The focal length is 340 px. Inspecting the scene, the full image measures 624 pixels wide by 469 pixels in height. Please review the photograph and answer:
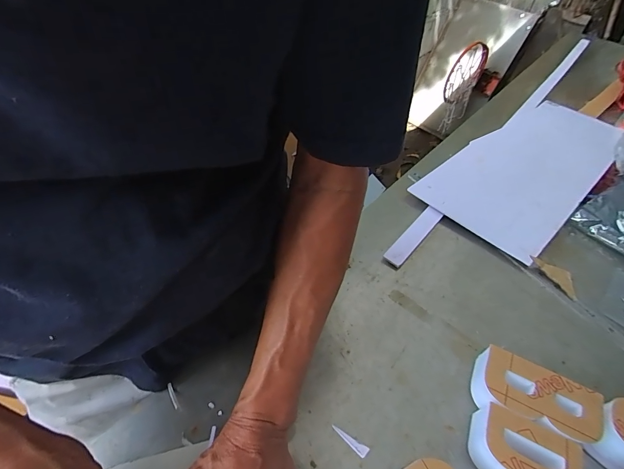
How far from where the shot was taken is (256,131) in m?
0.204

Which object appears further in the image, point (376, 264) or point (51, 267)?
point (376, 264)

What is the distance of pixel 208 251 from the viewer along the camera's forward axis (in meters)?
0.247

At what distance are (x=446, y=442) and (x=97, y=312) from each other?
34.2cm

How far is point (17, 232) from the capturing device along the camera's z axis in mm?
195

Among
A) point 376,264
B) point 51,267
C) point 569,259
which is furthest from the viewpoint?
point 569,259

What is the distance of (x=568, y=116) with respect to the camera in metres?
0.761

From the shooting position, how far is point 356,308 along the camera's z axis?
17.16 inches

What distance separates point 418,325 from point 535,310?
6.90 inches

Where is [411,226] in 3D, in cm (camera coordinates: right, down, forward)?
(16.1, -1.3, 53.8)

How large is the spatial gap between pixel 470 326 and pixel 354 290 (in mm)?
153

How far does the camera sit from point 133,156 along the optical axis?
177 millimetres

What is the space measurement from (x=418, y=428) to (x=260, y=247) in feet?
0.824

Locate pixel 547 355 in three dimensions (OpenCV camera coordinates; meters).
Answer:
(0.291, 0.150, 0.408)

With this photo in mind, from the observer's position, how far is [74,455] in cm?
24.1

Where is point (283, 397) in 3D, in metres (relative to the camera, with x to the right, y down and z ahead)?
(-0.025, 0.145, 0.301)

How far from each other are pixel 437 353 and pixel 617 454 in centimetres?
18.4

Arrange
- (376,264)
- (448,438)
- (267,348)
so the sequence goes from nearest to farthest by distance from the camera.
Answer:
(267,348) → (448,438) → (376,264)

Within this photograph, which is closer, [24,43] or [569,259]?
[24,43]

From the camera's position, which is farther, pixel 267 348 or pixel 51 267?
pixel 267 348

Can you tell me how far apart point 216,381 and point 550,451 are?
332 millimetres

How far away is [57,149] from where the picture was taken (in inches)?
6.49

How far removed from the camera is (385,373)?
15.03 inches
